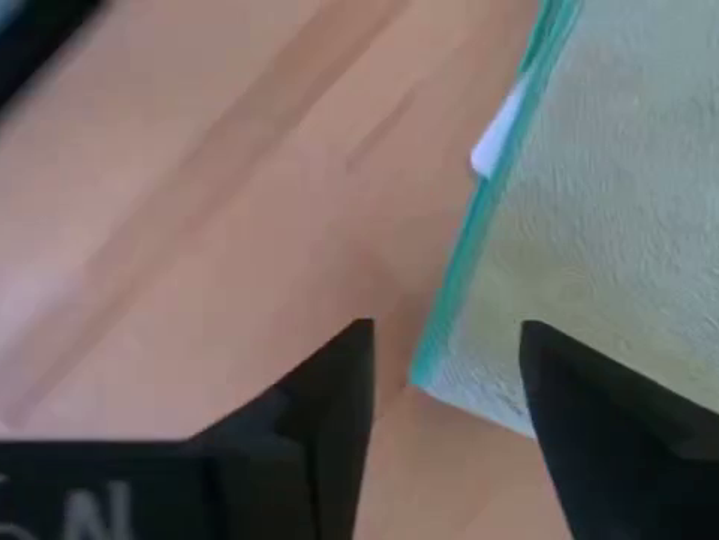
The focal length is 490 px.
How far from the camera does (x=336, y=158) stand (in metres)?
0.179

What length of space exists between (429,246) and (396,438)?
6.8cm

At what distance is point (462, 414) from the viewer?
0.164 meters

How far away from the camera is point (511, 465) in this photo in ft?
0.526

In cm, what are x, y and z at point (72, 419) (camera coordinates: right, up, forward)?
(-10.7, -5.6, 18.8)

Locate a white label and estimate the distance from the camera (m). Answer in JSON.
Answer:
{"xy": [492, 143], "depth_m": 0.169}

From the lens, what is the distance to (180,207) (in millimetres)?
188

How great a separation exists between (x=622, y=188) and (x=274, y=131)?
0.126m

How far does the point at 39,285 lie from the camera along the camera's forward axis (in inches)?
7.69

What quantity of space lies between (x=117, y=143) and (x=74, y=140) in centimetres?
1.9

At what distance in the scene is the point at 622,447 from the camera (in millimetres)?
66

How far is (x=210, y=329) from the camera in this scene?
0.182 metres

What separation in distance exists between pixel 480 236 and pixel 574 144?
4.6 cm

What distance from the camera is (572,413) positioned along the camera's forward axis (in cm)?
7.9

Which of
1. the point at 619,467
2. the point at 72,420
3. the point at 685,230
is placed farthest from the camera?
the point at 72,420

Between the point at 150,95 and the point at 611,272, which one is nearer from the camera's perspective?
the point at 611,272

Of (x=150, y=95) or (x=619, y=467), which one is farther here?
(x=150, y=95)

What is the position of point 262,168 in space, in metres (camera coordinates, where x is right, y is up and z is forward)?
(-0.036, 0.038, 0.184)
